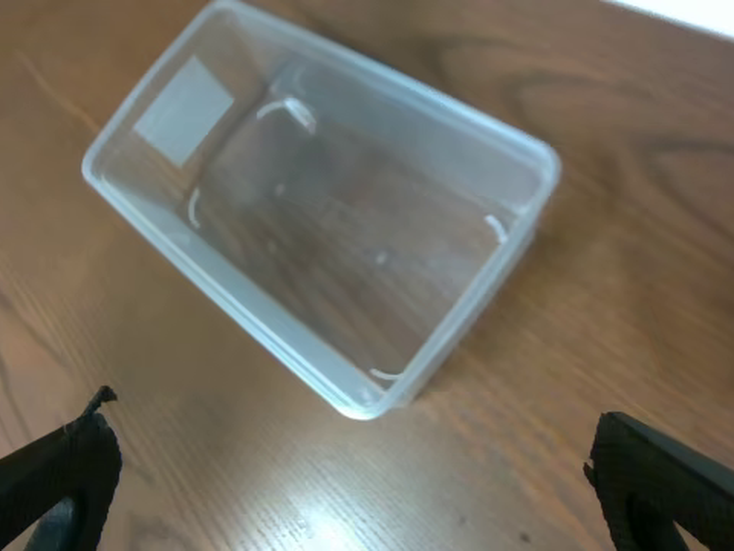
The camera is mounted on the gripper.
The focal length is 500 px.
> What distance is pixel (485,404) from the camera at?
338 mm
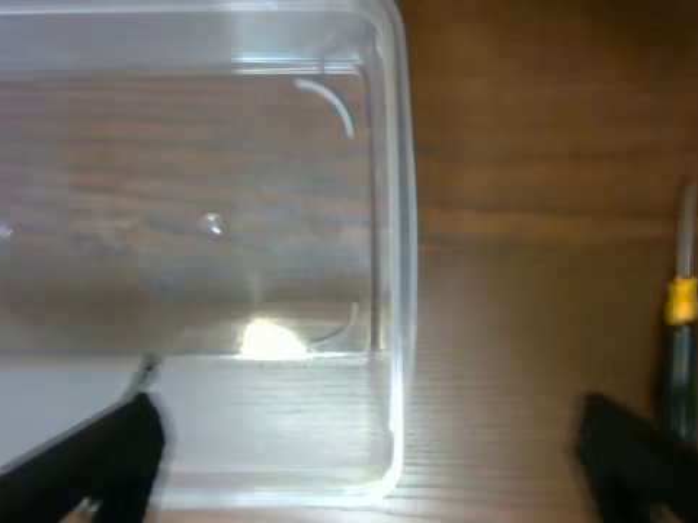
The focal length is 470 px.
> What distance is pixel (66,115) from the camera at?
251 mm
